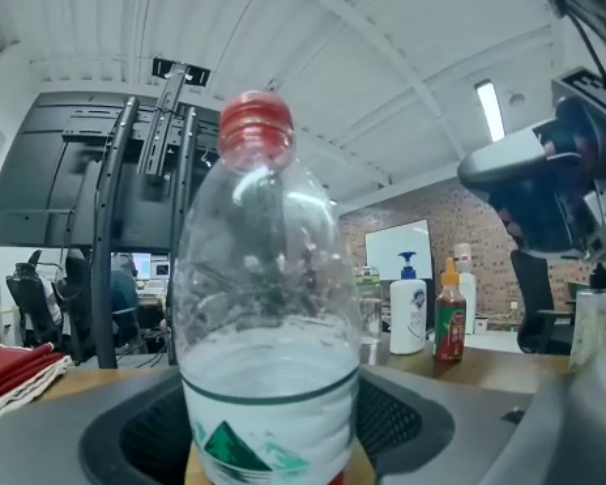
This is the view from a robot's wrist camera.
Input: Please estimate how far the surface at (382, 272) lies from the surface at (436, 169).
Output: 7.7 feet
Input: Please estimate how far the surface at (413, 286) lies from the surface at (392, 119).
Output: 10.4 feet
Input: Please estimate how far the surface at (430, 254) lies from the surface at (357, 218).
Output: 7.3 feet
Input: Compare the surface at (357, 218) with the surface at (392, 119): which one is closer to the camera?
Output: the surface at (392, 119)
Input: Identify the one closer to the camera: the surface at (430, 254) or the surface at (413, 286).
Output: the surface at (413, 286)
